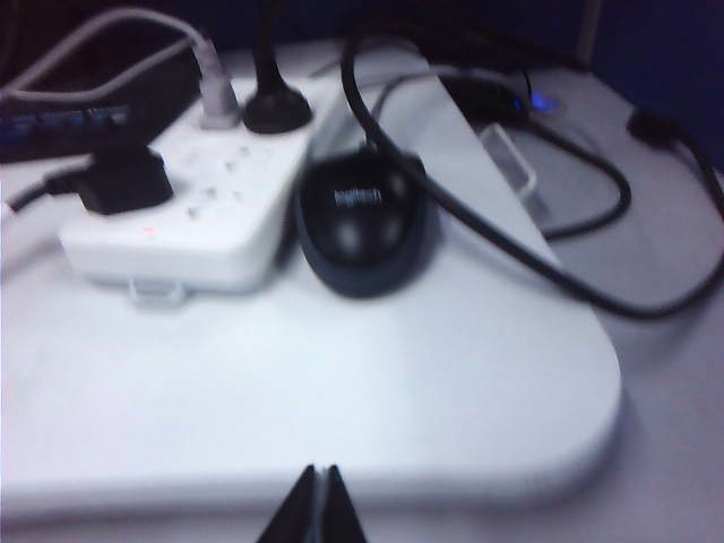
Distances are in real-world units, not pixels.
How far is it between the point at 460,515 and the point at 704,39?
0.383 metres

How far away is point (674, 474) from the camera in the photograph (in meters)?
0.191

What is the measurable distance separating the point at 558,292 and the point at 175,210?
0.167m

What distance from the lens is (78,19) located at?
42.0 centimetres

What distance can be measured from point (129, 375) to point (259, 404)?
0.177 feet

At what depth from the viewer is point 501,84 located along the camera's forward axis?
427mm

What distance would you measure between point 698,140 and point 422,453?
355 mm

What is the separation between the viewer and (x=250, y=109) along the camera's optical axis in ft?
0.907

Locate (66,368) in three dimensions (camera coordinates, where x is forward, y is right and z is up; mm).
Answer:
(198, -116, -38)

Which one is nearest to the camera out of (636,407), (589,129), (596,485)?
(596,485)

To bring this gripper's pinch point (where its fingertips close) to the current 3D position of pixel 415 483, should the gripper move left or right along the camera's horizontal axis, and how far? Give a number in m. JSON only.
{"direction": "right", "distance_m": 0.024}

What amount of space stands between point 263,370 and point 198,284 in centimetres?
5.4

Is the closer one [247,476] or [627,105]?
[247,476]

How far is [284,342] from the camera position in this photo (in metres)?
0.202

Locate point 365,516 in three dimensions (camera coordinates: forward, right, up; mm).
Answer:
(170, -1, -81)

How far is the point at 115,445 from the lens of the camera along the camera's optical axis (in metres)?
0.171

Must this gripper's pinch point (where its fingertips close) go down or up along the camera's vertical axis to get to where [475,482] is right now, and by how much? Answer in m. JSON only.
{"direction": "down", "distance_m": 0.028}

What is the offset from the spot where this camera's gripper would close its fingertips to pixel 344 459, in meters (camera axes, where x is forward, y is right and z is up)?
(0.067, 0.001, -0.023)

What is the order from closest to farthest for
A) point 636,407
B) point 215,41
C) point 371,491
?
point 371,491
point 636,407
point 215,41

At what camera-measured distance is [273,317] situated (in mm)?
213

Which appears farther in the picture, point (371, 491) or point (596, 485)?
point (596, 485)

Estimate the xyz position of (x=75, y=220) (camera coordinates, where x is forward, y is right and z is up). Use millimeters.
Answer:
(226, -128, 22)

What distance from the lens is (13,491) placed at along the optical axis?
164mm

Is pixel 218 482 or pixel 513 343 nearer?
pixel 218 482

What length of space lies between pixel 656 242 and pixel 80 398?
31.0cm

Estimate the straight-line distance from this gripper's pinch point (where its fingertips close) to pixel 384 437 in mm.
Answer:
76

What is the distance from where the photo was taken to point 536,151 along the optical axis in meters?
0.421
